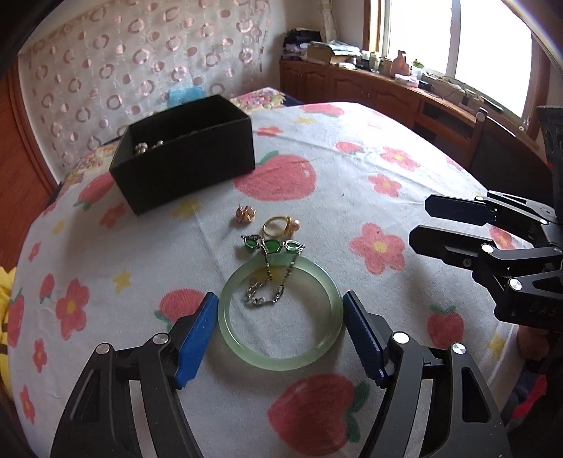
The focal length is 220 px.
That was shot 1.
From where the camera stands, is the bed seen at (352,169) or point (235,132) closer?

point (235,132)

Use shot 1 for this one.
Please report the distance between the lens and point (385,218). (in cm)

16.4

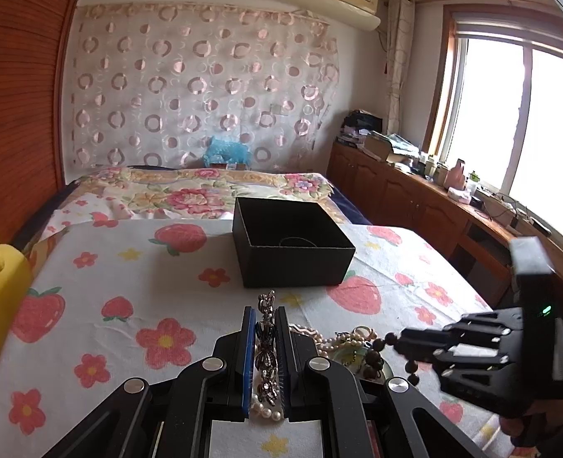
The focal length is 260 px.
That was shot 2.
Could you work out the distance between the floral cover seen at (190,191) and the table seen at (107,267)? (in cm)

99.0

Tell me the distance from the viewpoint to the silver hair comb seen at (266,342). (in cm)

11.1

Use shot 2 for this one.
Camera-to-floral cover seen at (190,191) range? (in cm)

119.1

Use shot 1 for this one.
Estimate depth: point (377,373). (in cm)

6.3

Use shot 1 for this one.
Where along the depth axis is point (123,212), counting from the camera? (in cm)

17.6

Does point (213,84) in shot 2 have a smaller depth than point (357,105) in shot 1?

No

